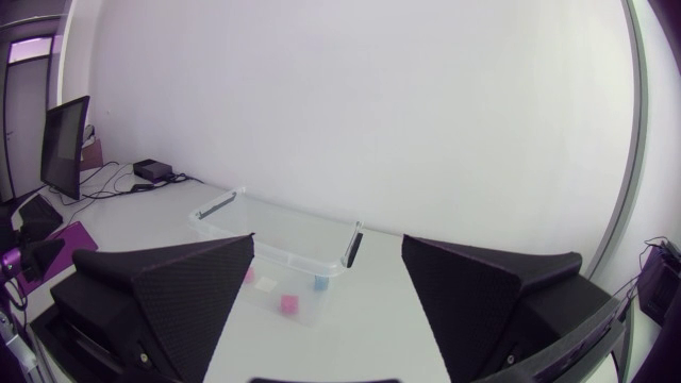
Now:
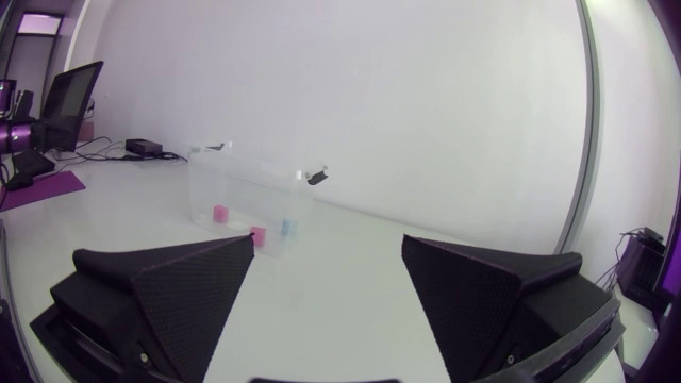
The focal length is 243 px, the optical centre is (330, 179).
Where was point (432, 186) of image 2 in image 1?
[469, 206]
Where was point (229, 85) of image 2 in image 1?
[233, 98]
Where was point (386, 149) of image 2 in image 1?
[420, 168]
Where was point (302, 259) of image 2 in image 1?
[339, 322]
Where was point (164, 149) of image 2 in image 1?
[174, 170]
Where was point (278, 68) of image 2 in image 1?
[287, 77]
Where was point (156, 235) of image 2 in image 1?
hidden
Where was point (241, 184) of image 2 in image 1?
[264, 264]
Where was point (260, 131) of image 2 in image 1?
[275, 150]
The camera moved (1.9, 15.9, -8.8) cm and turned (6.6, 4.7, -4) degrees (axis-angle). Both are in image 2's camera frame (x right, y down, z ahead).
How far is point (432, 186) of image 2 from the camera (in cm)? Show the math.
Match in image 1: (469, 206)
Lens distortion: too large to triangulate
Estimated depth: about 74.3 cm
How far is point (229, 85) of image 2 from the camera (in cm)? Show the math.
Match in image 1: (233, 98)
Lens distortion: too large to triangulate
Estimated depth: about 88.0 cm
